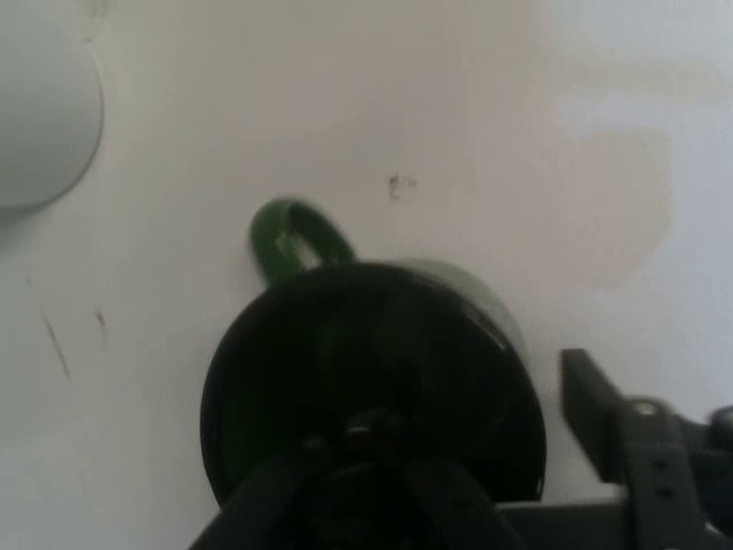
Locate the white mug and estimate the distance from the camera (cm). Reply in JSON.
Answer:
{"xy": [36, 103], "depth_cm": 24.3}

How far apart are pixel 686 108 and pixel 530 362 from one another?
3.92 inches

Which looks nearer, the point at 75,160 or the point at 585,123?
the point at 585,123

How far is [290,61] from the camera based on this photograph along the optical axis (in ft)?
0.84

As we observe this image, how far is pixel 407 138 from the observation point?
0.821 ft

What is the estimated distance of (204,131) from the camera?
0.27m

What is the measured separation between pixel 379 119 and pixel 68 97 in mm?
117

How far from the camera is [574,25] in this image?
232 millimetres

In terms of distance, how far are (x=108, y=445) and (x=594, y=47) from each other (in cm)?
24.7

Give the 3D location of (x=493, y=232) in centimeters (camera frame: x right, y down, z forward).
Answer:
(4.5, -1.5, 24.7)

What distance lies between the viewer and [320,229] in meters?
0.26

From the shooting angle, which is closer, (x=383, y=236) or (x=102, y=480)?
(x=383, y=236)

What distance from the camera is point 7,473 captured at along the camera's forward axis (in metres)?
0.31

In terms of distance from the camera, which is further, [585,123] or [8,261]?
[8,261]

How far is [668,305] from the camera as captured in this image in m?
0.24

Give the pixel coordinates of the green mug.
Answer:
(344, 379)

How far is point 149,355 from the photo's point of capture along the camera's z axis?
28.8 centimetres

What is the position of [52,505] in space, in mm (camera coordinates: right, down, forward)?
(-139, 103, 309)

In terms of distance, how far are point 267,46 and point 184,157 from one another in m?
0.05
